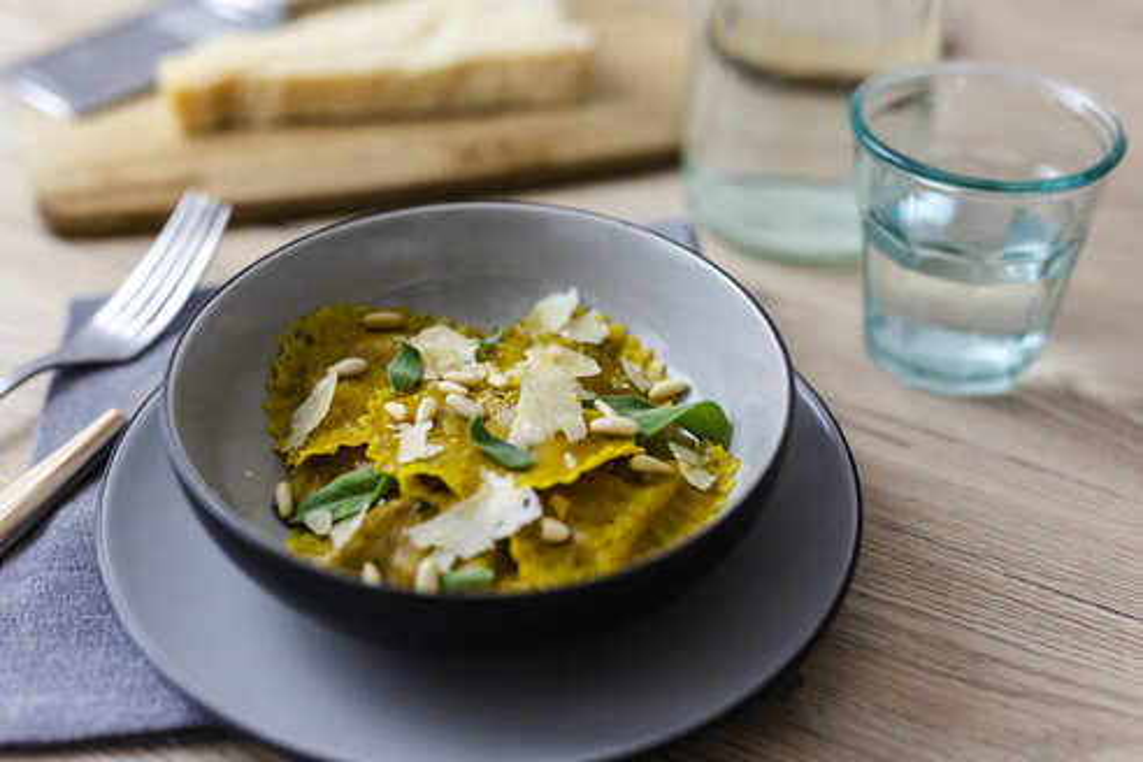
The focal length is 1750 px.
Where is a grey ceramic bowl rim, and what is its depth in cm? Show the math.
Pixel: (458, 600)
Edge pixels: (166, 447), (793, 396)
Apparent size = √((793 - 166)² + (447 - 396)²) = 629 px
Real size ≈ 15.1 cm
Distance = focal length · real size / apparent size = 1750 · 15.1 / 629 = 42.0 cm
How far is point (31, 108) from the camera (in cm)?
72.9
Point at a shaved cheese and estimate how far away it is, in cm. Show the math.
Pixel: (477, 521)
Edge pixels: (421, 549), (535, 493)
Apparent size = √((535 - 421)² + (549 - 493)²) = 127 px
Real size ≈ 3.2 cm
Distance = focal length · real size / apparent size = 1750 · 3.2 / 127 = 44.1 cm
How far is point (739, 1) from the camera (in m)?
0.649
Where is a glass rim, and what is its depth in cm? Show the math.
Pixel: (997, 73)
Edge pixels: (851, 110), (1125, 142)
Apparent size = √((1125 - 851)² + (142 - 110)²) = 276 px
Real size ≈ 9.2 cm
Distance = focal length · real size / apparent size = 1750 · 9.2 / 276 = 58.3 cm
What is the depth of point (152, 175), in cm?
68.7
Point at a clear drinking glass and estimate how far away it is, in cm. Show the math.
Pixel: (972, 217)
Edge pixels: (937, 391), (1002, 68)
Apparent size = √((1002 - 937)² + (391 - 68)²) = 329 px
Real size ≈ 10.8 cm
Distance = focal length · real size / apparent size = 1750 · 10.8 / 329 = 57.4 cm
